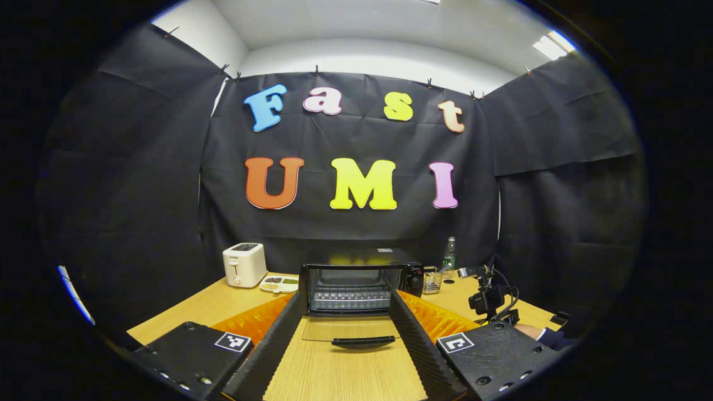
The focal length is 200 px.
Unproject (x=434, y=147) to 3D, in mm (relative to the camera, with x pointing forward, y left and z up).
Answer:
(1124, -480, 373)

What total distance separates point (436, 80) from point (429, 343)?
1812 mm

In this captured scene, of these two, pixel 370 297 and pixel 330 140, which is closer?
pixel 370 297

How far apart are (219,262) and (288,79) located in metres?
1.398

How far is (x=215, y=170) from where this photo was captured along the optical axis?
90.8 cm

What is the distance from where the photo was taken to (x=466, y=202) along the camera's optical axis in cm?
109.1

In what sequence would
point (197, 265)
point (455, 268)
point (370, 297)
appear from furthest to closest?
1. point (455, 268)
2. point (197, 265)
3. point (370, 297)

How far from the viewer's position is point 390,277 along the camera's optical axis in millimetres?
626

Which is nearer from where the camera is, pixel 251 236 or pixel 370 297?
pixel 370 297

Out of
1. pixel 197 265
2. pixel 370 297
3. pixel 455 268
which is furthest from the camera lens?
pixel 455 268

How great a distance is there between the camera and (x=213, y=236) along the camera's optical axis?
904 millimetres

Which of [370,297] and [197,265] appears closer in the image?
[370,297]

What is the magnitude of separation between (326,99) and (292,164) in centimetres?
53.4

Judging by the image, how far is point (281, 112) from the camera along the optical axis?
41.71 inches

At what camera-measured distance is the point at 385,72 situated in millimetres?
1230

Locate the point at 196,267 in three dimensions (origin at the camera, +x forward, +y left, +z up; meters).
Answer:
(0.782, 0.880, -0.405)

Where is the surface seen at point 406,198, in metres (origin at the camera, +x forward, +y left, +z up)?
(1.067, -0.270, 0.013)

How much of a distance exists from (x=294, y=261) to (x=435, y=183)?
91.7 cm

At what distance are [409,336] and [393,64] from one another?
5.918ft

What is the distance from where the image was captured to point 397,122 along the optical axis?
114.3cm

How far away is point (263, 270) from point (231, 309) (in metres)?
0.336

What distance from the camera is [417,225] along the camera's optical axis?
104.8 cm

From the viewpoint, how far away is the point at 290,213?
989 mm
